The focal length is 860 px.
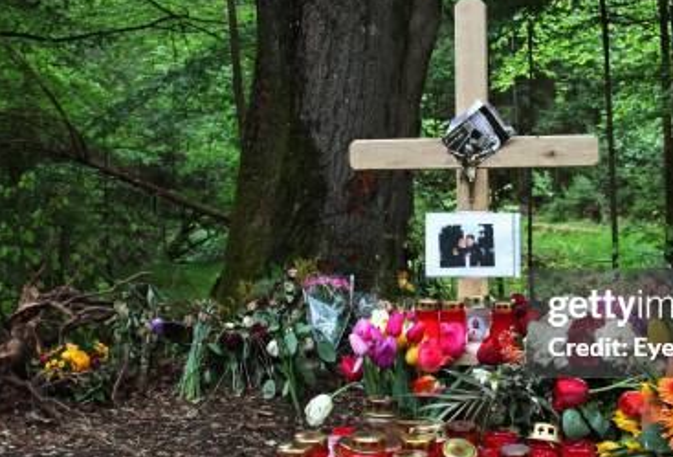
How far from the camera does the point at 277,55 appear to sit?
4.67 metres

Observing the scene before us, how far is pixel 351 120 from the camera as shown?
4.56 metres

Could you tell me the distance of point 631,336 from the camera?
9.66 feet

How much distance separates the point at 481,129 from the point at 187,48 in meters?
8.97

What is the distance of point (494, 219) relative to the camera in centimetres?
369

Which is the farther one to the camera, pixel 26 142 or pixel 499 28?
pixel 499 28

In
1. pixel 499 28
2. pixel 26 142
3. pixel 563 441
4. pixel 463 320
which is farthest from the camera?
pixel 499 28

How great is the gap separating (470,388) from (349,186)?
5.19 feet

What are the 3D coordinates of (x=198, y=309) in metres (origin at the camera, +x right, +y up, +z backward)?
(-0.68, -0.40, -4.41)

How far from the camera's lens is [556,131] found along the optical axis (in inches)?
594

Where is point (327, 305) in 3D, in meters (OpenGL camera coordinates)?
(-0.04, -0.35, -4.01)

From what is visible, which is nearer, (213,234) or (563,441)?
(563,441)

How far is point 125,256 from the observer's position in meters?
7.67

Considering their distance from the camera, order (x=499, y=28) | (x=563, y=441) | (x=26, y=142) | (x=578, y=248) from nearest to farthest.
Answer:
(x=563, y=441) → (x=26, y=142) → (x=499, y=28) → (x=578, y=248)

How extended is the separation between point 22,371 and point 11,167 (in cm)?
321

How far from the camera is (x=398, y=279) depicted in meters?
4.45

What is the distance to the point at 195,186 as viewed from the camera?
11.1 m

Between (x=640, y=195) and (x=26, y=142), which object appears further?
(x=640, y=195)

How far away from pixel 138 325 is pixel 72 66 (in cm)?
736

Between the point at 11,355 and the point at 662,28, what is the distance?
7403 mm

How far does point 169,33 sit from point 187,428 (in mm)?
7251

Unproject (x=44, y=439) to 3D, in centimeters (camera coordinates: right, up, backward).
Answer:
(-119, -86, -371)

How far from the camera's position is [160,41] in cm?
1169
